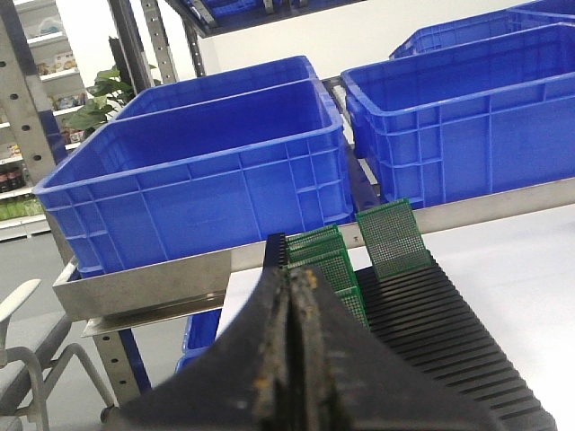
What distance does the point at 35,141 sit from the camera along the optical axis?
2.324 ft

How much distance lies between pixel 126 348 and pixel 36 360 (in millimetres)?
410

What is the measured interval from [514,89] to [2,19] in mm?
723

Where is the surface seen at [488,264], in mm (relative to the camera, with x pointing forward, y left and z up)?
(509, -229, -79)

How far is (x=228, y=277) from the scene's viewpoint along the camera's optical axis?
2.103 feet

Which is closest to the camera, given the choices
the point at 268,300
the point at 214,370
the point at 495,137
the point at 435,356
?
the point at 214,370

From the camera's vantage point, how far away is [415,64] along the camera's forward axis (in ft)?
2.736

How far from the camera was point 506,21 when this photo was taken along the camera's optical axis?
172.8cm

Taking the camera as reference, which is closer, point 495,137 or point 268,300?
point 268,300

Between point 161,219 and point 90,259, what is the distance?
12.4cm

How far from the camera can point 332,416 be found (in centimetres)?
6.2

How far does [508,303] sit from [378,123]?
0.874 feet

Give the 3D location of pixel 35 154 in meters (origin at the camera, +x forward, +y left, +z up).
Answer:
(0.713, 0.405, 0.065)

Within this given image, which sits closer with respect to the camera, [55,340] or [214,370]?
[214,370]

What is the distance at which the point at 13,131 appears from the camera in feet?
2.303

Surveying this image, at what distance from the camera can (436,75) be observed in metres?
0.843

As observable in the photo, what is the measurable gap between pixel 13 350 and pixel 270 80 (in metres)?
0.880

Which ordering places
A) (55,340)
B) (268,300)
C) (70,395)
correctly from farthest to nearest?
(70,395) > (55,340) > (268,300)

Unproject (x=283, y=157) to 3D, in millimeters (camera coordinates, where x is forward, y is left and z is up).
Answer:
(574, 6, 50)

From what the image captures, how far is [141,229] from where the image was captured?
0.611 meters

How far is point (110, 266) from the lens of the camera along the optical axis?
63.7cm

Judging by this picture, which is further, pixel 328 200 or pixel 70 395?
pixel 70 395

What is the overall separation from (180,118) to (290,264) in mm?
518
